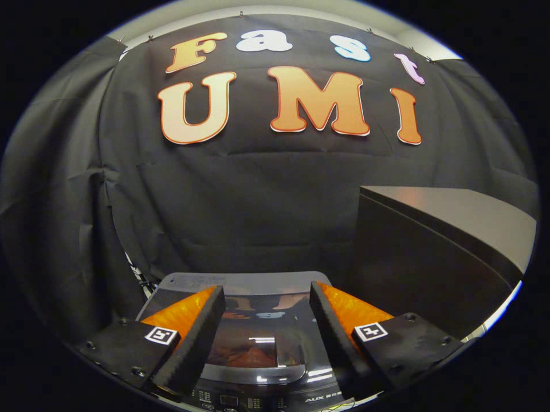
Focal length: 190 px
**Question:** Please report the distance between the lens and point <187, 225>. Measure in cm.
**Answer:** 73.8 centimetres

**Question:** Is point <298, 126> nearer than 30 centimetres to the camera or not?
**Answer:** Nope

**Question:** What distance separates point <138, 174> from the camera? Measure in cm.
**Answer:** 66.2 centimetres

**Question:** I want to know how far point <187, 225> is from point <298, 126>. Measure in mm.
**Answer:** 632 millimetres

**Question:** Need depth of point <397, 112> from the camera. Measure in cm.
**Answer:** 58.8 centimetres

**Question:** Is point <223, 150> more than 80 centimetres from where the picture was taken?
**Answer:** Nope

